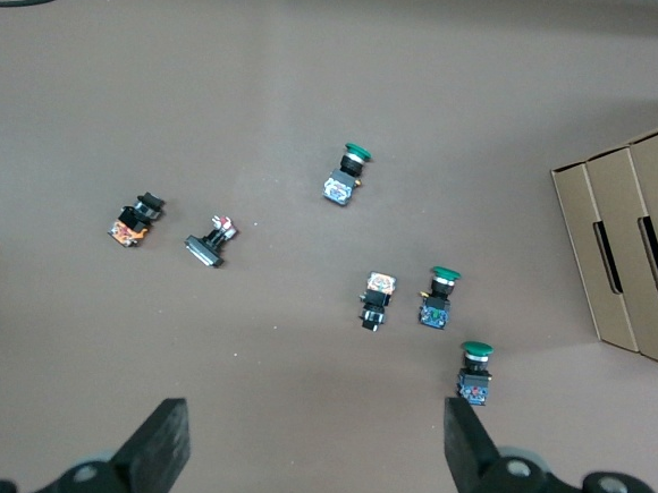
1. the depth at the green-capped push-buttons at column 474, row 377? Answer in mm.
558 mm, roughly.
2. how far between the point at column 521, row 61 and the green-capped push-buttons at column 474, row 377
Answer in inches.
My estimate is 16.9 in.
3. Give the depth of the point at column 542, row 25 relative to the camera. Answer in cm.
Maybe 58.3 cm.
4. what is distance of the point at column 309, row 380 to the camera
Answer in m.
Approximately 0.604 m.
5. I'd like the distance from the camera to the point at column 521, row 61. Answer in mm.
Its depth is about 585 mm.
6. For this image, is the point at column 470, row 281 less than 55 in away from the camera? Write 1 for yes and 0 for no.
1
